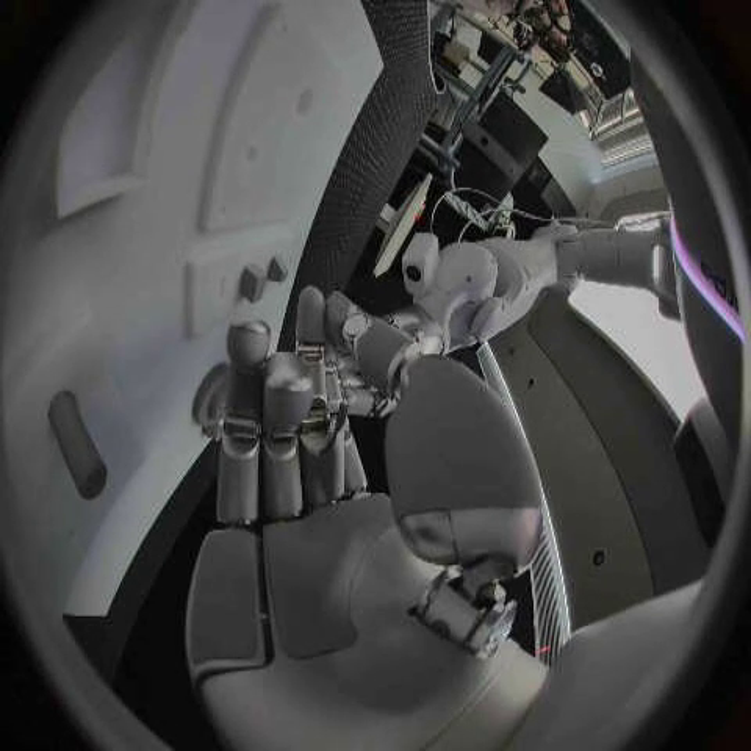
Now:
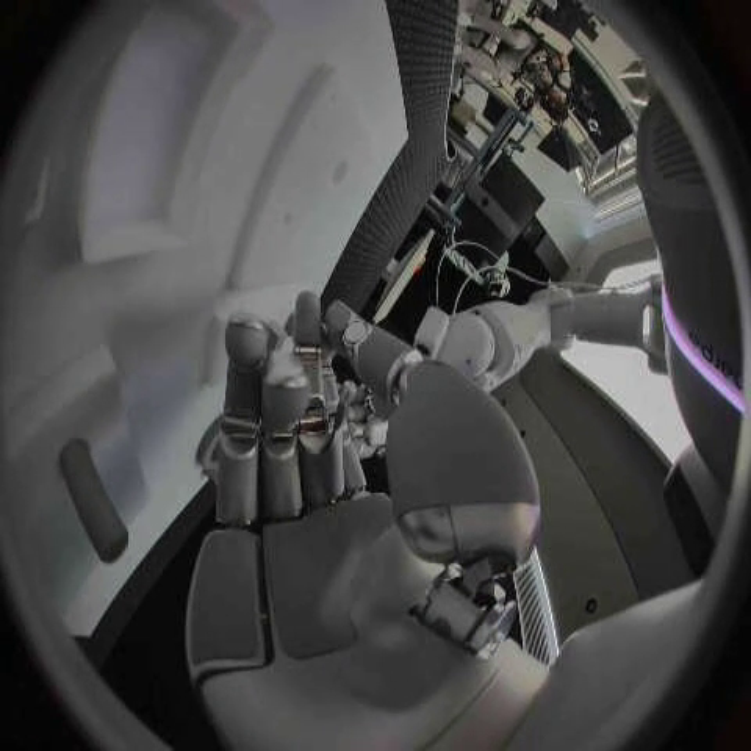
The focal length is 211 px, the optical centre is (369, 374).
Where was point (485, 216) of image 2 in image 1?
[485, 157]
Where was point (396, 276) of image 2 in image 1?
[395, 225]
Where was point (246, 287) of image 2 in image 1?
[219, 230]
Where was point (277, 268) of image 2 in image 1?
[251, 208]
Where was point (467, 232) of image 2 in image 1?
[466, 173]
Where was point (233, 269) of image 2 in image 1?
[203, 212]
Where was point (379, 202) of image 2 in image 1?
[360, 138]
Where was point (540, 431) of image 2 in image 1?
[549, 379]
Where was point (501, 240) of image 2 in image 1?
[504, 181]
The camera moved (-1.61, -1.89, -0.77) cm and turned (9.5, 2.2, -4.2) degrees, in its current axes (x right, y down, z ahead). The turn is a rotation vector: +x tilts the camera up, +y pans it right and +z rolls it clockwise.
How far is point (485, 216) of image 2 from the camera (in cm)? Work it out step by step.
Match in image 1: (485, 157)
Lens distortion: too large to triangulate
Depth by eye ≈ 88.2 cm
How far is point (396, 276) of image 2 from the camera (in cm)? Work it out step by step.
Match in image 1: (395, 225)
Lens distortion: too large to triangulate
Depth by eye ≈ 119.9 cm
